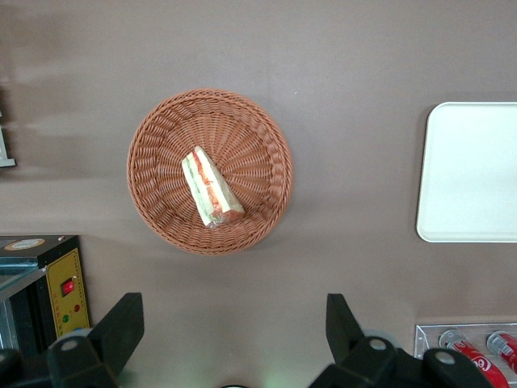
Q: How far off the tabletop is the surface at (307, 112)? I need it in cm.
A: 0.0
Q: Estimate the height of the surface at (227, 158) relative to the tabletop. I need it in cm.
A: 2.0
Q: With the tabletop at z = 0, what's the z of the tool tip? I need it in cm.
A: 45.0
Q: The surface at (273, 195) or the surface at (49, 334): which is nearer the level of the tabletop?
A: surface at (273, 195)
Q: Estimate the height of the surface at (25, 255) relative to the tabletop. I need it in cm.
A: 11.7
